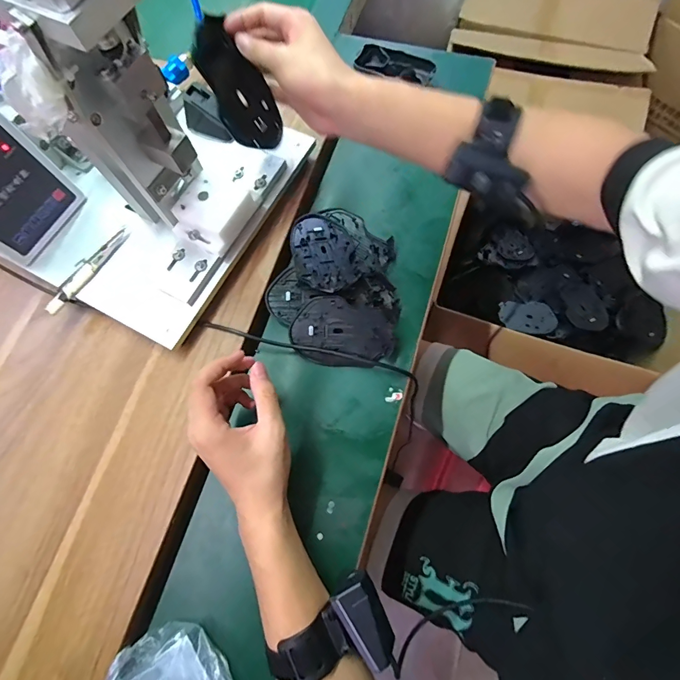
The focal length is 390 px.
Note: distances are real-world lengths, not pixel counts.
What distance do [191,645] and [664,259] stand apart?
501mm

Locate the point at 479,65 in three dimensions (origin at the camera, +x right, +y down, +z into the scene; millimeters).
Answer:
(200, -396, 555)

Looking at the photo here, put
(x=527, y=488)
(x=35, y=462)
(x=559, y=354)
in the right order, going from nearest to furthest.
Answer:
(x=35, y=462) → (x=527, y=488) → (x=559, y=354)

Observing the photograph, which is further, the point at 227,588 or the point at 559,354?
the point at 559,354

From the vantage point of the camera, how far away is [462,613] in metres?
0.475

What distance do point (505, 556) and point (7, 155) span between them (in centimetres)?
71.1

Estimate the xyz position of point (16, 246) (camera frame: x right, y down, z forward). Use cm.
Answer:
(-35.0, -10.1, 41.7)

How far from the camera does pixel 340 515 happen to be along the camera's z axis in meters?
0.385

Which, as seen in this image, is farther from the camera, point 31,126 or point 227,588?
point 227,588

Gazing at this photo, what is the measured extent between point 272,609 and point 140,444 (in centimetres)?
19.8

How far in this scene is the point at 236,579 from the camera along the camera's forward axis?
0.380 m

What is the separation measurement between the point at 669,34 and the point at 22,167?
5.170 ft

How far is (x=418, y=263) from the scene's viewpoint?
471mm

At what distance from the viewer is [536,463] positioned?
1.650ft

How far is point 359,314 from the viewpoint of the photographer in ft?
1.406

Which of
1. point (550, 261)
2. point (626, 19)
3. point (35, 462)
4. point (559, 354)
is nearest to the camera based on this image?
point (35, 462)

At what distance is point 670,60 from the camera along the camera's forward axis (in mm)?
1112

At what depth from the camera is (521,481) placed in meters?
0.519

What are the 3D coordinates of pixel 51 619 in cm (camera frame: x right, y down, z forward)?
(-25.4, 24.6, 33.9)

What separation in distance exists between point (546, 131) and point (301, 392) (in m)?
0.336

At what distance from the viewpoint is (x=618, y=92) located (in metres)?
0.904

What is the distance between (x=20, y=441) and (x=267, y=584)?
286 mm

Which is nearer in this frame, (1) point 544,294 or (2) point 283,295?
(2) point 283,295
